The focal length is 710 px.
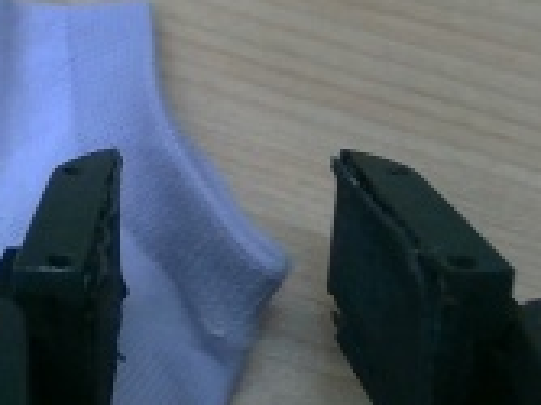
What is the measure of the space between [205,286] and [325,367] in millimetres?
22

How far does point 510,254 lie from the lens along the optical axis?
0.123 meters

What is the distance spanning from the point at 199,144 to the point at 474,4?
0.062 metres

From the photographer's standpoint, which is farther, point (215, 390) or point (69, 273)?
point (215, 390)

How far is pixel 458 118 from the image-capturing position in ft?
0.436

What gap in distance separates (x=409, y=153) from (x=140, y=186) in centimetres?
5.0

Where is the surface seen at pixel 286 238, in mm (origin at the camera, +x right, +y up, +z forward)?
(2, -6, 122)

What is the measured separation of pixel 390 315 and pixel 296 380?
3.7cm

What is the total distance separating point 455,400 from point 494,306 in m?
0.011

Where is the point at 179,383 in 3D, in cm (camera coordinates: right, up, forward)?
(-1.4, -2.8, 11.0)

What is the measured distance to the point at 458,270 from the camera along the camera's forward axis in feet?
0.231

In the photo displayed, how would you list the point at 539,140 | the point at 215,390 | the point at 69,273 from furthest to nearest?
1. the point at 539,140
2. the point at 215,390
3. the point at 69,273

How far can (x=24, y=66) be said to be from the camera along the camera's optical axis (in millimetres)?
132

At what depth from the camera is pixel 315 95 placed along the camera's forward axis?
0.438ft

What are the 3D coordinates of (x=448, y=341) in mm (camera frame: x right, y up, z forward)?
(17, -13, 73)

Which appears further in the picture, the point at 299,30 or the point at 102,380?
the point at 299,30

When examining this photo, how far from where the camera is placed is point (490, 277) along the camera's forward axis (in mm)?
71

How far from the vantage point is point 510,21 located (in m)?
0.142

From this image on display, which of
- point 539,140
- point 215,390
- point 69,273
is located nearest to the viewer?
point 69,273

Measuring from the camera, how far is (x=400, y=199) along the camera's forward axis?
0.084 m

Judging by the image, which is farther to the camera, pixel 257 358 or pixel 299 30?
pixel 299 30

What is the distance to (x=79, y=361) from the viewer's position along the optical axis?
71mm

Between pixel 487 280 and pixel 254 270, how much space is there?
4.7 cm
